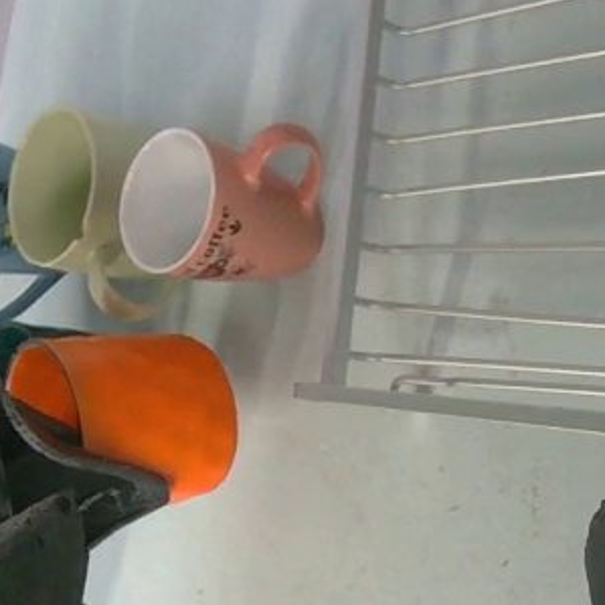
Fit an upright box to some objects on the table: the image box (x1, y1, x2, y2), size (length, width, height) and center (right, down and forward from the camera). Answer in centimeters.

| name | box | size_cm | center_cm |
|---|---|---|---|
| pink mug | [119, 123, 324, 281] | [8.6, 6.9, 8.7] | [-3.0, -5.0, 45.2] |

